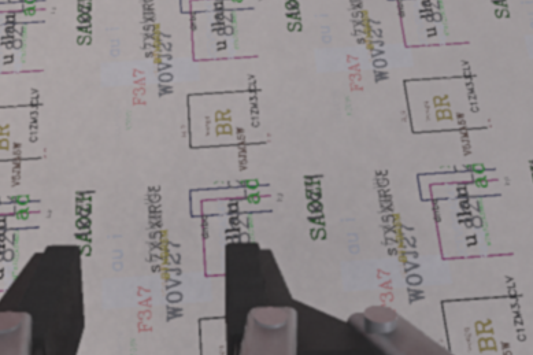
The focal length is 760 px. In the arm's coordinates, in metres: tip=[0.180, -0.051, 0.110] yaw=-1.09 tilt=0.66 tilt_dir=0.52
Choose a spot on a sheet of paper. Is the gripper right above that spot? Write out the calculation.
Sheet of paper: pixel (356, 92)
Going straight down, the gripper lands at: (174, 318)
Gap right in the image ≈ 0.046 m
Gap up in the image ≈ 0.056 m
Image right, in the arm's axes = (cos(yaw), sin(yaw)) = (cos(-1.09), sin(-1.09)) = (0.462, -0.887)
Image up, in the arm's axes = (-sin(yaw), cos(yaw)) = (0.887, 0.462)
Move = gap right × image right + gap up × image up = 0.046 × (0.462, -0.887) + 0.056 × (0.887, 0.462) = (0.071, -0.015) m
Goal = tip + move = (0.180, -0.051) + (0.071, -0.015) = (0.251, -0.066) m
Distance to move = √(0.071² + (-0.015)²) = 0.073 m
Lined up (within 0.02 m)? 0.073 ≥ 0.02, so no
